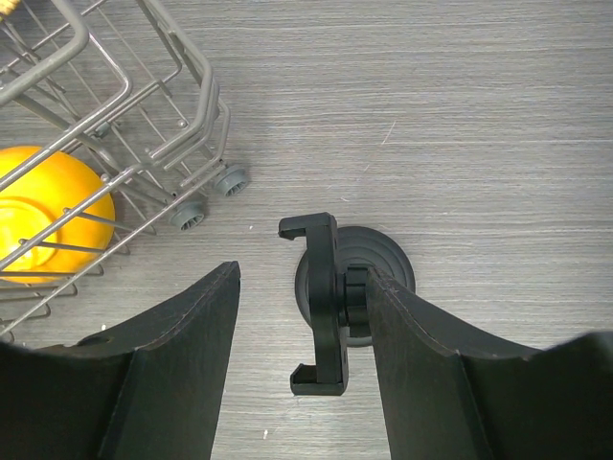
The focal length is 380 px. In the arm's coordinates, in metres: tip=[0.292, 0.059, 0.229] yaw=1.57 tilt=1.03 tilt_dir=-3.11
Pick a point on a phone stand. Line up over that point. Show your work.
Phone stand: at (325, 297)
Going straight down, the gripper lands at: (302, 275)
Gap right in the picture ≈ 0.010 m
Gap up in the picture ≈ -0.009 m
Picture right, in the arm's axes = (cos(yaw), sin(yaw)) = (cos(1.57), sin(1.57)) = (0.001, 1.000)
Picture up, in the arm's axes = (-sin(yaw), cos(yaw)) = (-1.000, 0.001)
Move = gap right × picture right + gap up × picture up = 0.010 × (0.001, 1.000) + (-0.009) × (-1.000, 0.001) = (0.009, 0.010) m
New position = tip + move = (0.292, 0.059) + (0.009, 0.010) = (0.301, 0.069) m
Distance to move = √(0.009² + 0.010²) = 0.013 m
Lined up before the move (within 0.02 m)? 0.013 < 0.02, so yes
